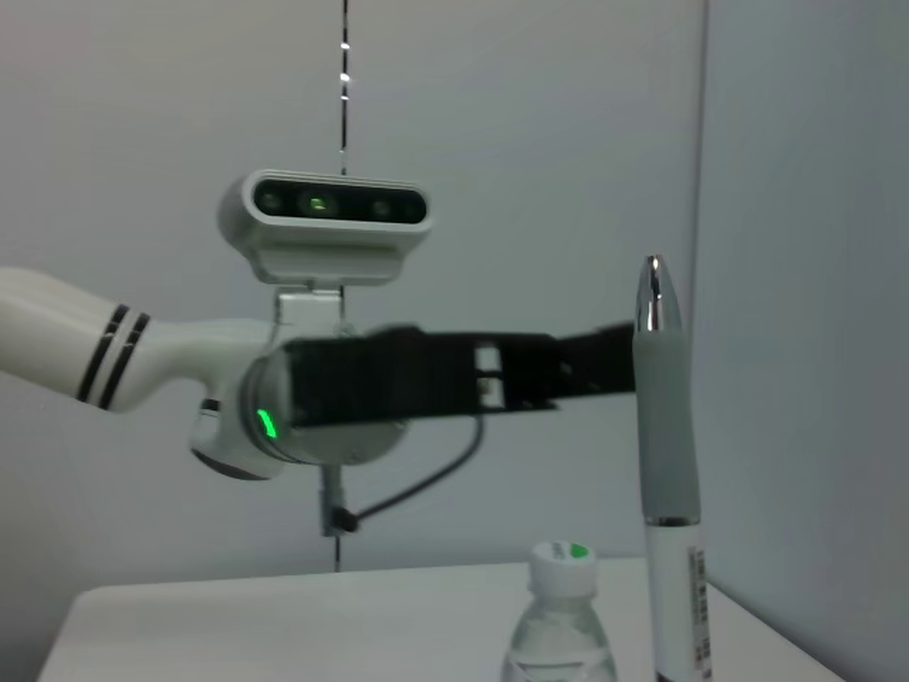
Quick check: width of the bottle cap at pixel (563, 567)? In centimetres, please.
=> 3.0 centimetres
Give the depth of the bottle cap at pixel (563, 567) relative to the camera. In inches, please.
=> 15.7 inches
